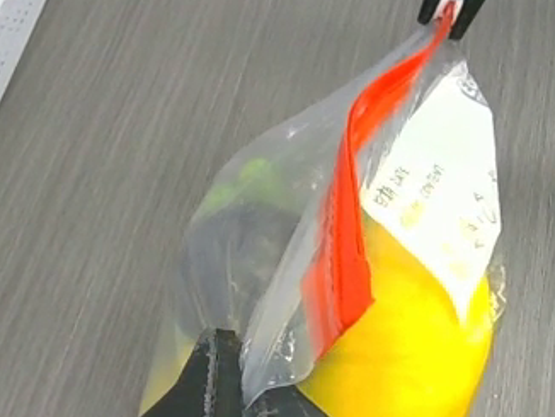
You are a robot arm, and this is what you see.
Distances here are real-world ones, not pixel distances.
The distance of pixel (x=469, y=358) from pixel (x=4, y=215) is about thirty-eight centimetres.
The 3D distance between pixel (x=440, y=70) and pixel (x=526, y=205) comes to twenty-four centimetres.
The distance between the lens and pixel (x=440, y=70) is twenty-seven centimetres.
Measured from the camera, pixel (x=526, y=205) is forty-seven centimetres away.
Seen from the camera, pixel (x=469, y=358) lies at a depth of twenty-one centimetres.
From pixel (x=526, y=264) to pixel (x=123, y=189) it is twenty-nine centimetres.
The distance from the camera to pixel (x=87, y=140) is fifty-two centimetres.
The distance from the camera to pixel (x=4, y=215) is forty-eight centimetres.
